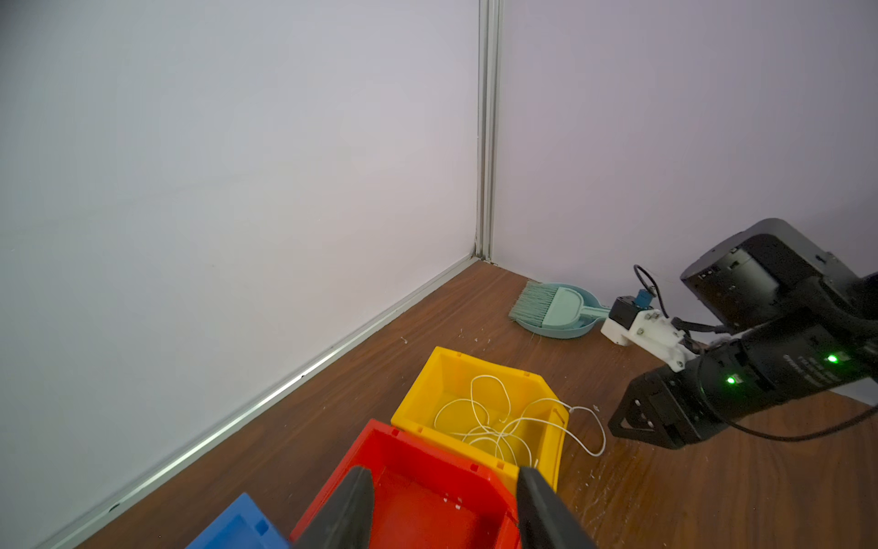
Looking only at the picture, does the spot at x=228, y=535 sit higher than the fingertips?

No

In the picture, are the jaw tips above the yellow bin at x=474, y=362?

No

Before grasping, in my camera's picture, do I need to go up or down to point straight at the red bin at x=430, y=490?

Down

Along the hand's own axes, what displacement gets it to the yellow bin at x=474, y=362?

46 millimeters right / 161 millimeters down / 259 millimeters forward

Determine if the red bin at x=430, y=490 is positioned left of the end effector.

Yes

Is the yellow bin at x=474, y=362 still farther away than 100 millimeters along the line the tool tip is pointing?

Yes

